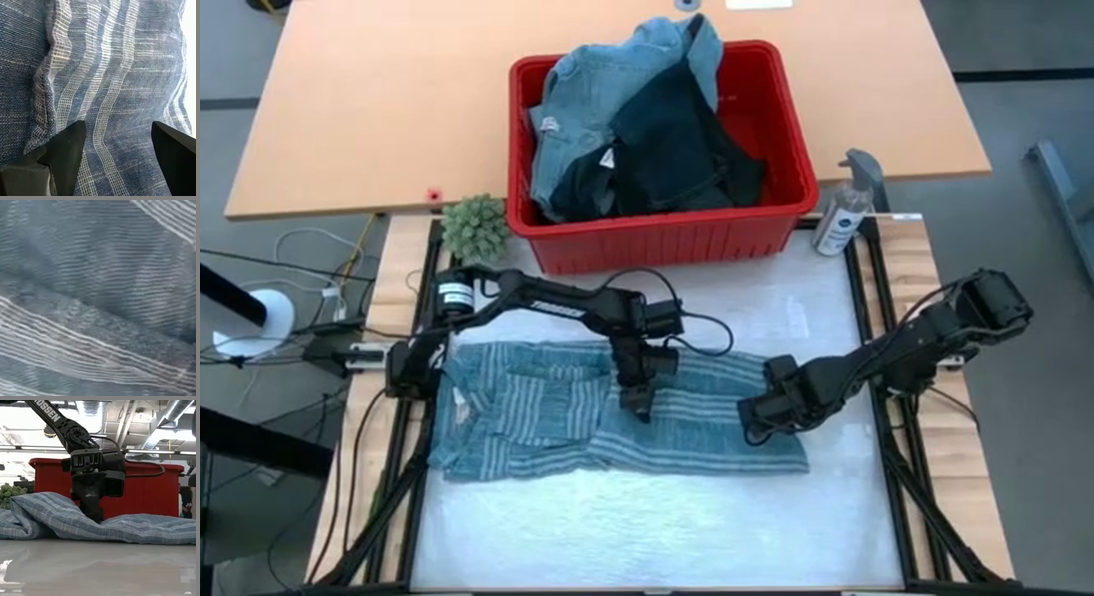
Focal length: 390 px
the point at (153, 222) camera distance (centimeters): 11
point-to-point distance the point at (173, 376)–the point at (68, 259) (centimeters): 4
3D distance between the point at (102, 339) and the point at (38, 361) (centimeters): 2
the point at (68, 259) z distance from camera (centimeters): 11
